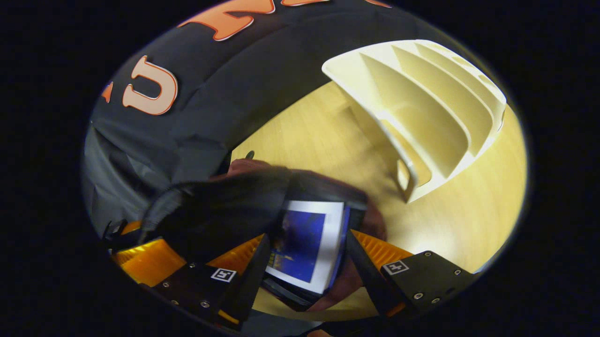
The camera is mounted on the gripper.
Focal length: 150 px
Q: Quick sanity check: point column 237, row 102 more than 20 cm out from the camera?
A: Yes
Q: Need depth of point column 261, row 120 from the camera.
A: 54.9 cm
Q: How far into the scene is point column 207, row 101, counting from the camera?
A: 37.0 cm
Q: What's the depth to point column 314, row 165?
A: 35.4 cm
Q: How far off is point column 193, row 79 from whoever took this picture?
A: 26.7 cm
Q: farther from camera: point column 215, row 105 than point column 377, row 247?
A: Yes
